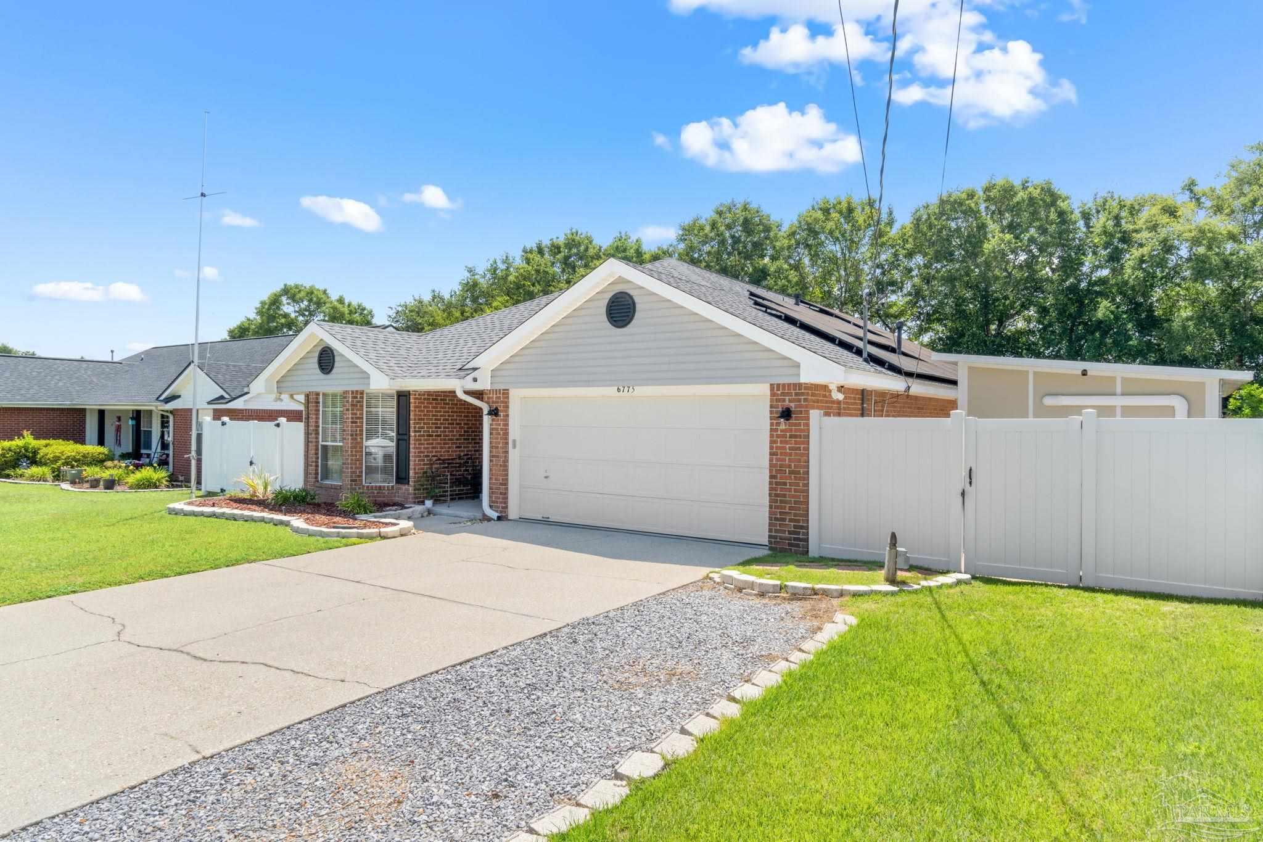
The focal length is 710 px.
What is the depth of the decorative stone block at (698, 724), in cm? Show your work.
Opposite edges: (685, 733), (718, 719)
Physical span ≈ 20.5 cm
Span in pixels = sqrt((718 - 685)^2 + (733 - 719)^2) = 36 px
Depth = focal length * physical span / span in pixels = 710 * 20.5 / 36 = 404.3 cm
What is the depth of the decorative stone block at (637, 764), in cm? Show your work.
Opposite edges: (615, 771), (664, 761)
Physical span ≈ 26.0 cm
Span in pixels = sqrt((664 - 615)^2 + (771 - 761)^2) = 50 px
Depth = focal length * physical span / span in pixels = 710 * 26.0 / 50 = 369.2 cm
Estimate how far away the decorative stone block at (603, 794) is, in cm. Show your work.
Opposite edges: (578, 803), (627, 784)
Physical span ≈ 25.3 cm
Span in pixels = sqrt((627 - 578)^2 + (803 - 784)^2) = 53 px
Depth = focal length * physical span / span in pixels = 710 * 25.3 / 53 = 338.9 cm
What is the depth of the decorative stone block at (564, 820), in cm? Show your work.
Opposite edges: (535, 833), (585, 807)
Physical span ≈ 25.5 cm
Span in pixels = sqrt((585 - 535)^2 + (833 - 807)^2) = 56 px
Depth = focal length * physical span / span in pixels = 710 * 25.5 / 56 = 323.3 cm
